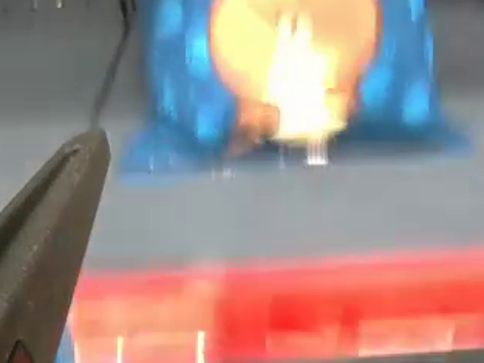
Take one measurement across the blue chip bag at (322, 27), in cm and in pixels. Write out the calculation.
Real span ≈ 15.4 cm
Endpoints: (144, 27), (429, 27)
Span in the image = 429 - 144 = 285 px
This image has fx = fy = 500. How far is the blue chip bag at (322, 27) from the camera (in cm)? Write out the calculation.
Depth = focal length · real span / span in the image = 500 · 15.4 / 285 = 27.0 cm
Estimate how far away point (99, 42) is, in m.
0.425
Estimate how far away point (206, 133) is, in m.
0.267
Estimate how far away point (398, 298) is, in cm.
24.4
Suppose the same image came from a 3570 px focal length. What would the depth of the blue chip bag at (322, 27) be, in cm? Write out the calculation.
Depth = focal length · real span / span in the image = 3570 · 15.4 / 285 = 192.9 cm
